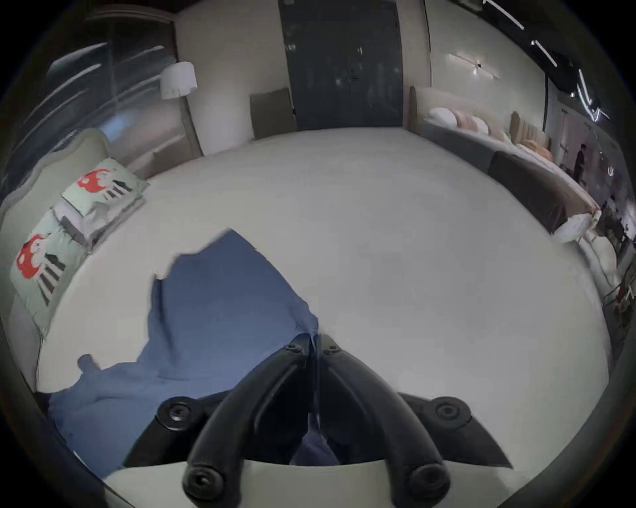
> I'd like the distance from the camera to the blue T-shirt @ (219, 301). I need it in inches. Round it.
7 in.
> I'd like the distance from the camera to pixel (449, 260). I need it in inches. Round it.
8 in.
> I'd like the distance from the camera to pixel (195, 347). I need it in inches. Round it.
5 in.
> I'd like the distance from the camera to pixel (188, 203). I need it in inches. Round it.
15 in.
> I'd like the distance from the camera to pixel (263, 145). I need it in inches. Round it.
28 in.
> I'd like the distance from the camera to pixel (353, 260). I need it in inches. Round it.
8 in.
